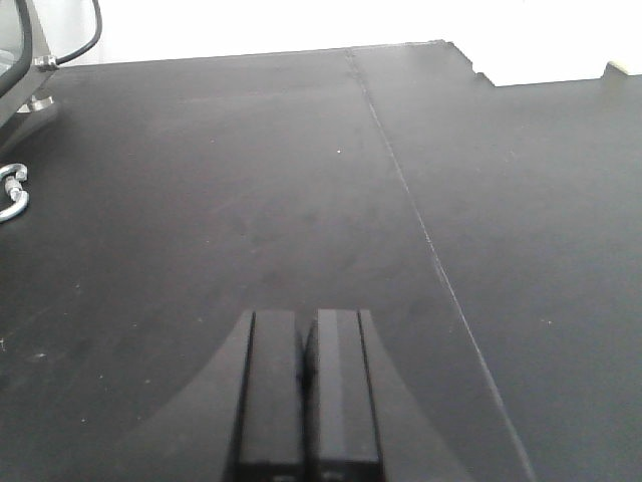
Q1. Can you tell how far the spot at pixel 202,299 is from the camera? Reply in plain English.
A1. The estimated depth of the spot at pixel 202,299 from the camera is 328 mm.

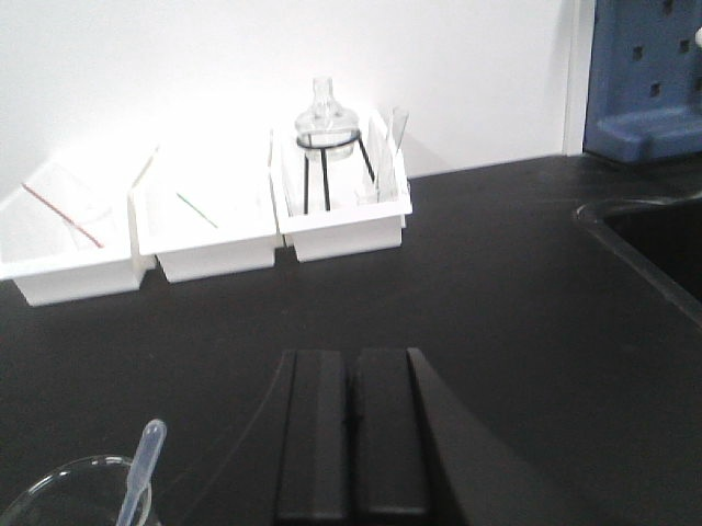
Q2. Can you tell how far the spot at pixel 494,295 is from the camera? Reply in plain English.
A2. The estimated depth of the spot at pixel 494,295 from the camera is 533 mm.

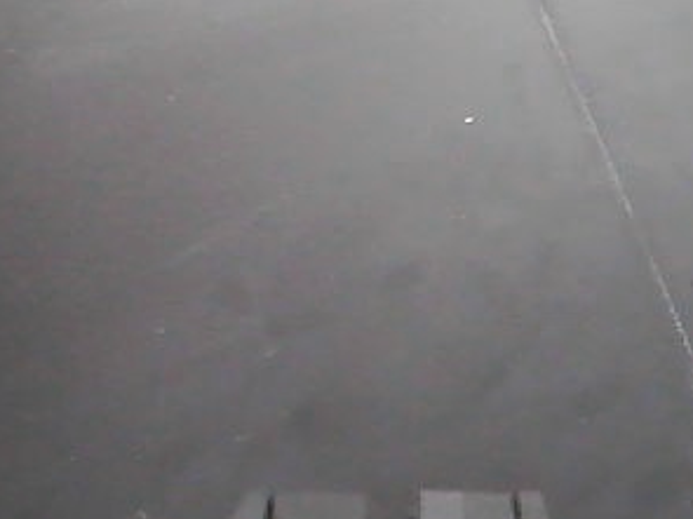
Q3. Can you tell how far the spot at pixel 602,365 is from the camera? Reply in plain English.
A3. The estimated depth of the spot at pixel 602,365 from the camera is 349 mm.

